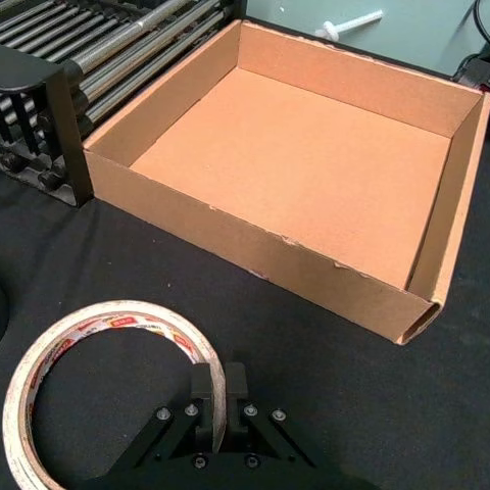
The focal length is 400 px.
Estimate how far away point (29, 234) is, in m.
0.24
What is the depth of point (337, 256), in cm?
23.4
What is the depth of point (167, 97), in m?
0.28
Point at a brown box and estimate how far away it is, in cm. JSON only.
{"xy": [306, 160], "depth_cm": 28.5}
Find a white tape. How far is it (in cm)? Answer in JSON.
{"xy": [109, 315], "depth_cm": 19.7}
